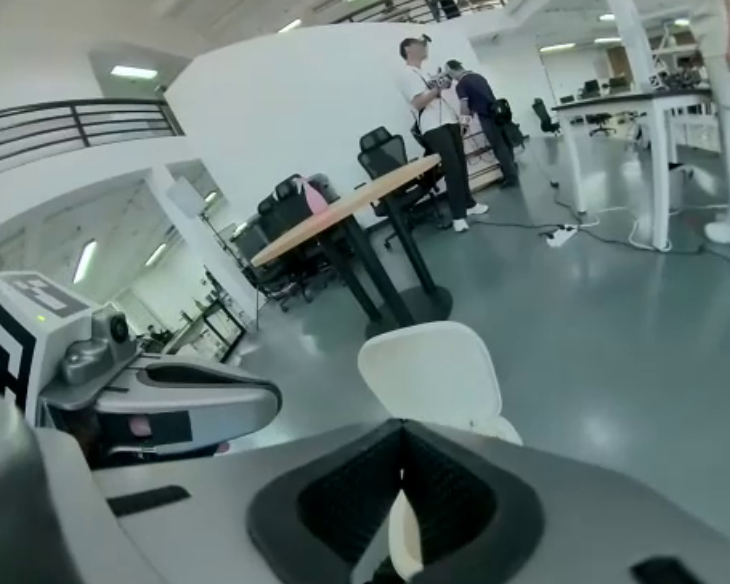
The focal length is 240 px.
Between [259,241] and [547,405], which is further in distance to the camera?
[259,241]

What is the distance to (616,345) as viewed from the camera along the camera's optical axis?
0.552 metres

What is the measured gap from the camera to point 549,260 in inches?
42.00

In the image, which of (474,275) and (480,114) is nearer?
(474,275)

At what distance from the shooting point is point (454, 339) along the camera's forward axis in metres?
0.283

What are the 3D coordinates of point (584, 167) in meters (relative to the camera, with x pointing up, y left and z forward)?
(1.365, -2.233, 1.801)

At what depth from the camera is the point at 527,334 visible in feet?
2.726

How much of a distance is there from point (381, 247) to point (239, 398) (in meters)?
2.610

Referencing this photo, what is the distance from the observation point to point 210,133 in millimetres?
2875

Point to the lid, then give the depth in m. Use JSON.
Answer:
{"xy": [430, 377], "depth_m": 0.327}

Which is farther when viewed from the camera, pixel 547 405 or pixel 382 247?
pixel 382 247

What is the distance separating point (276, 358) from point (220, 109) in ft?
10.857

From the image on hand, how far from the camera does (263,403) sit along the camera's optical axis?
13.5cm

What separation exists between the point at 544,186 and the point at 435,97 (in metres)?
1.300

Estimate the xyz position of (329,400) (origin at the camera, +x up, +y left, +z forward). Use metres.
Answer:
(-0.552, 0.191, 1.193)

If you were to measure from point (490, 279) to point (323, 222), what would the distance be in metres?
0.957

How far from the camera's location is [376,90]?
2.448 metres

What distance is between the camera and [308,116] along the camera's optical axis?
266.8 centimetres
